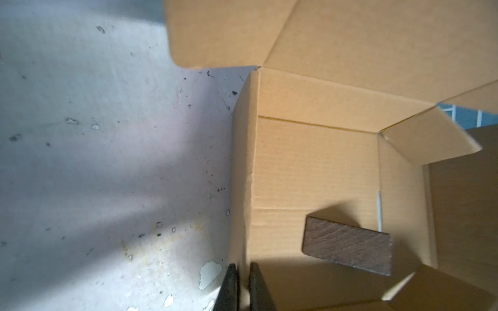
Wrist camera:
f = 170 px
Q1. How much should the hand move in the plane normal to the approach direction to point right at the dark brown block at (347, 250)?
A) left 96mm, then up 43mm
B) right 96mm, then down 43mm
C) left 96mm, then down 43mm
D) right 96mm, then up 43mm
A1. B)

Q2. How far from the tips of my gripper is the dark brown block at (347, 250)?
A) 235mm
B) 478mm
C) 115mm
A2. C)

